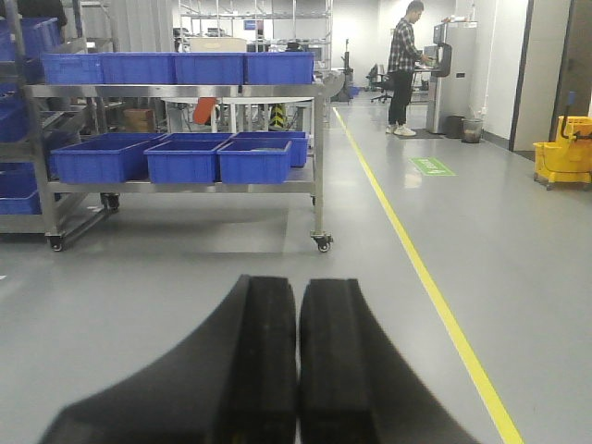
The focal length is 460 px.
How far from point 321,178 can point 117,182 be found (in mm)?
1031

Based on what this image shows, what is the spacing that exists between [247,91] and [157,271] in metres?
1.010

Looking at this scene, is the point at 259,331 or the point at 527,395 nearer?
the point at 259,331

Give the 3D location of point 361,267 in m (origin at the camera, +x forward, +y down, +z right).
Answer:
(2.293, 0.336, 0.376)

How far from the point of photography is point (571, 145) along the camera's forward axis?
10.939 feet

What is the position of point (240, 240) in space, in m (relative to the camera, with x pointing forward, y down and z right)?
(2.673, 0.235, -0.269)

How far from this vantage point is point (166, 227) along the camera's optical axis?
9.479ft

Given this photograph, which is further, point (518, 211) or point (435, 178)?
point (435, 178)

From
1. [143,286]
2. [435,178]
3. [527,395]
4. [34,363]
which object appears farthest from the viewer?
[435,178]

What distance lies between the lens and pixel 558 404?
1343mm

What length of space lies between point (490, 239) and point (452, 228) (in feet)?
0.741

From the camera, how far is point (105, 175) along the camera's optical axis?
2310 millimetres

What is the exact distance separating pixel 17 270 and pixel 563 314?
2530 mm

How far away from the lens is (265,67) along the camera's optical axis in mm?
2233

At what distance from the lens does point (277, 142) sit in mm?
2694

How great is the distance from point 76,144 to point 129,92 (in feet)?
1.729

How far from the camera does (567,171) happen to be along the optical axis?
3421 mm

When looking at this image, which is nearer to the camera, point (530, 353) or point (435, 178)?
point (530, 353)

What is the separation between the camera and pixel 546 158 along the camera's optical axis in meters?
3.535

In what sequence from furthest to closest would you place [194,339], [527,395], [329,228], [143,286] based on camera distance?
[329,228] → [143,286] → [527,395] → [194,339]

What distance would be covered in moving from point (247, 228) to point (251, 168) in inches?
27.25

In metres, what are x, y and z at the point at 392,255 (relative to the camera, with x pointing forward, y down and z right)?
(2.384, 0.286, 0.554)

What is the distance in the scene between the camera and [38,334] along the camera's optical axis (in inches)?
71.96
